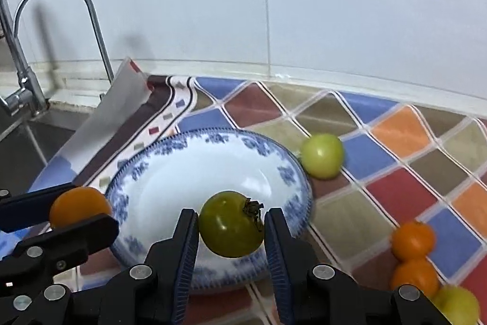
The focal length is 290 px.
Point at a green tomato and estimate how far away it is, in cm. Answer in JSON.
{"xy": [230, 226], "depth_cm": 11.3}
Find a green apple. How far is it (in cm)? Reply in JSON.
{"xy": [457, 302], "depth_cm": 13.6}
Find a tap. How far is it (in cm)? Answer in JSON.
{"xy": [31, 97], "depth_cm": 51.6}
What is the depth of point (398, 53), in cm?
33.1
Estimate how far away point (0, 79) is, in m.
0.706
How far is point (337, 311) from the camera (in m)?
0.059
